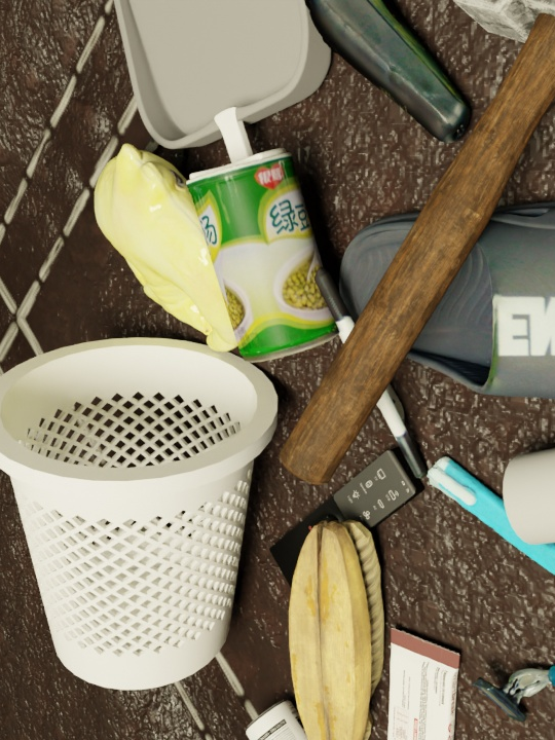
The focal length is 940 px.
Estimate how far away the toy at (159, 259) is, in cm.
67.4
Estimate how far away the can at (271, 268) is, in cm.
59.2
